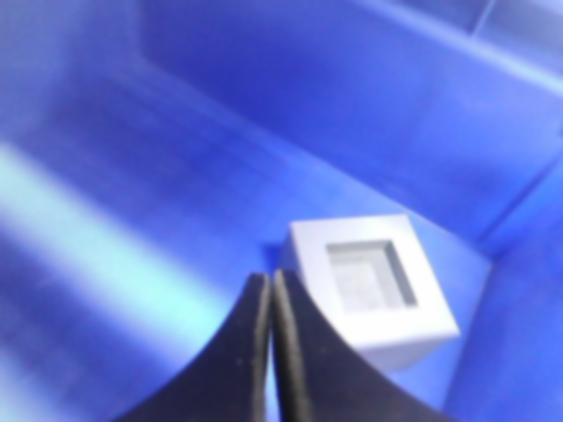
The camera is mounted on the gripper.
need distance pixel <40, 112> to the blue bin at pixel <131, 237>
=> ~16.3cm
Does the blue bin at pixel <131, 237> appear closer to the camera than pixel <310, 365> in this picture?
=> no
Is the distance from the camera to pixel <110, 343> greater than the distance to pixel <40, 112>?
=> no
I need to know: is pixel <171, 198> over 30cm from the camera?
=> yes
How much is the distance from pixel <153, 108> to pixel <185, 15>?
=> ~10.7cm
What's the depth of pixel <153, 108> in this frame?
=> ~49.7cm
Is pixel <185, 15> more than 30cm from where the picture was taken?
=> yes
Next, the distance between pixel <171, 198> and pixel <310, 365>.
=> ~36.1cm
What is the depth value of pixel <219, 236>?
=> ~39.8cm
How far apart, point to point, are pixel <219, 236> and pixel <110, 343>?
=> ~12.4cm
